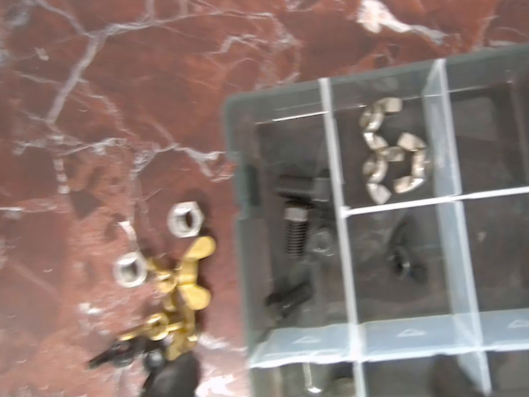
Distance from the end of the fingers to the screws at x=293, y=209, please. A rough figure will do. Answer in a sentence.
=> The distance separating the screws at x=293, y=209 from the fingertips is 6 in.
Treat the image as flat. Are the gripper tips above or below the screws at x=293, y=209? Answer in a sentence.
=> In the image, the gripper tips are below the screws at x=293, y=209.
